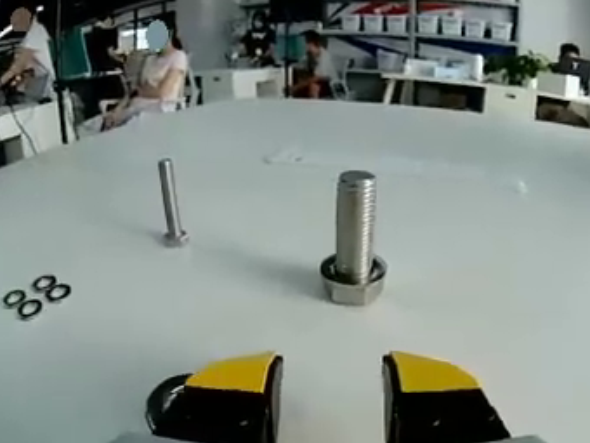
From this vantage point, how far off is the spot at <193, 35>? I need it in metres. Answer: 4.576
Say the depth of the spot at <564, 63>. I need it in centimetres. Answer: 217.6
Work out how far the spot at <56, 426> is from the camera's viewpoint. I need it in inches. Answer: 4.3
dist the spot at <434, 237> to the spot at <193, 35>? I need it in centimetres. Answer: 529.7
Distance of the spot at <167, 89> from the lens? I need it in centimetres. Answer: 207.2
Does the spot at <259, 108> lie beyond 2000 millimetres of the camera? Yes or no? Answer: no
